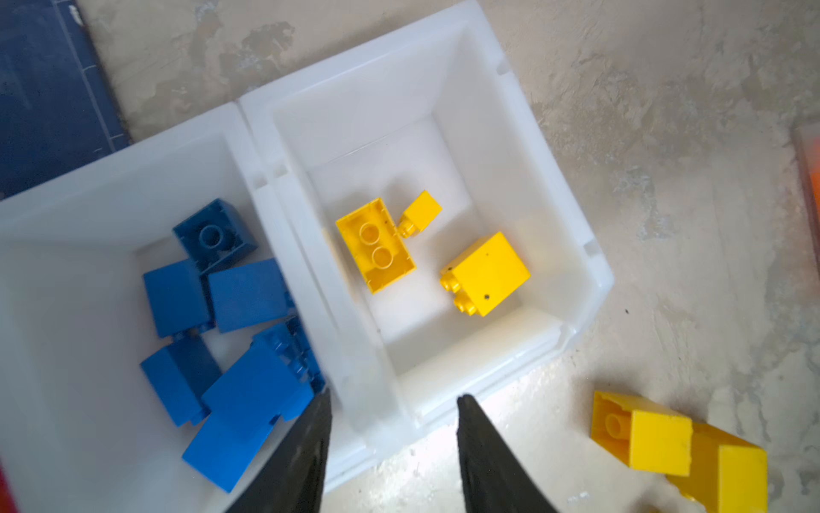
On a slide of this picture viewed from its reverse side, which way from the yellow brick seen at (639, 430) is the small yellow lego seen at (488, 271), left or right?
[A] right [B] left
A
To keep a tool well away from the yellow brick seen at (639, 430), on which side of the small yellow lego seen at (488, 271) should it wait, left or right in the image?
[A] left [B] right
A
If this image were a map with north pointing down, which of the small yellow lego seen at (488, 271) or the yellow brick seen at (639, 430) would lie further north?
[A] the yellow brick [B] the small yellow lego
A
